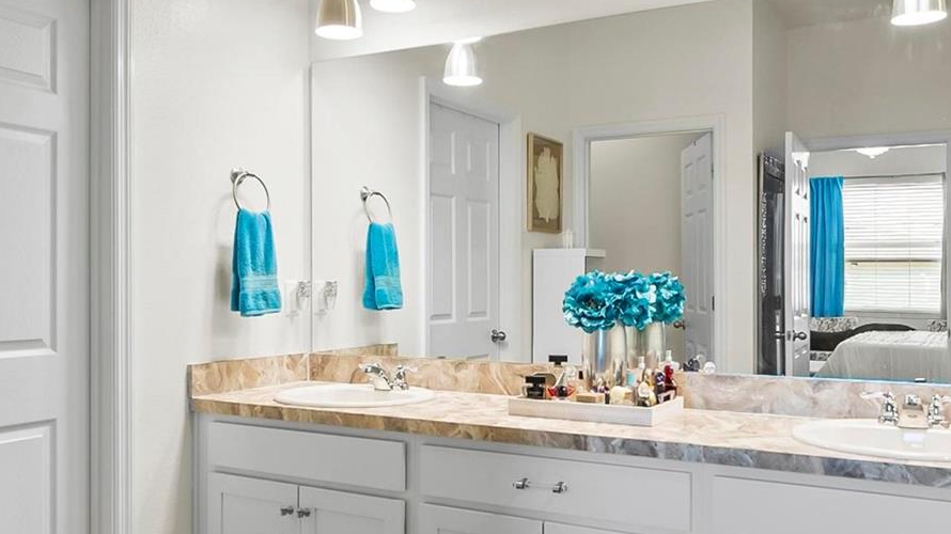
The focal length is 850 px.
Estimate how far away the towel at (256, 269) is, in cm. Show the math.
Opposite edges: (256, 209), (256, 316)
Actual span ≈ 34.1 cm
Span in the image = 316 − 209 = 107 px
Depth = focal length × actual span ÷ span in the image = 850 × 34.1 ÷ 107 = 270.9 cm
